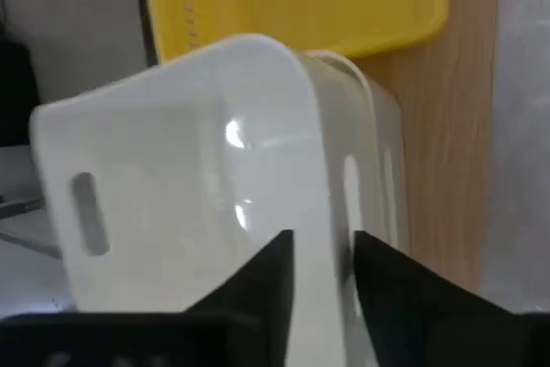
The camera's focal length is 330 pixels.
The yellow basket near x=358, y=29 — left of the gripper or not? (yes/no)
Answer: no
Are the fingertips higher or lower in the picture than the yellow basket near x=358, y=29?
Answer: lower
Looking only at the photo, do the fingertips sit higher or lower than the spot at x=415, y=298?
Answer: higher
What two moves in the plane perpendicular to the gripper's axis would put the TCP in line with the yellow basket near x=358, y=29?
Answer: right 3.5cm, then up 8.1cm
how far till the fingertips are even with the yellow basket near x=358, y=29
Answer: 16.5cm
